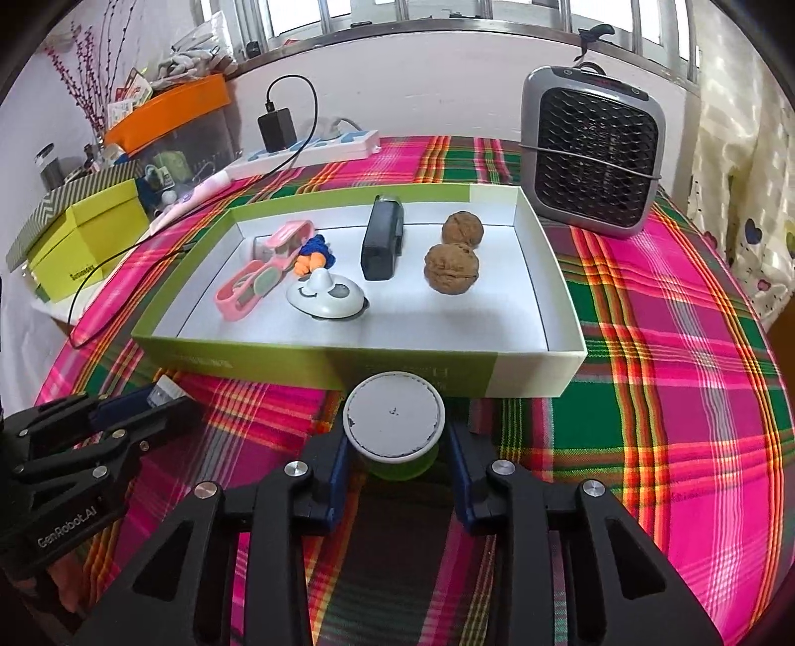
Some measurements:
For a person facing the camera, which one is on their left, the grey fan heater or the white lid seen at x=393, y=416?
the grey fan heater

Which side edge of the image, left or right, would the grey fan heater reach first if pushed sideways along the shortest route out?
right

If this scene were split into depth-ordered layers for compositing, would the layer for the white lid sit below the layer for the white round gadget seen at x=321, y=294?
no

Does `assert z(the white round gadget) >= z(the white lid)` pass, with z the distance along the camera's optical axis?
yes

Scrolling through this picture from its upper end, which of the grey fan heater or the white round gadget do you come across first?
the grey fan heater

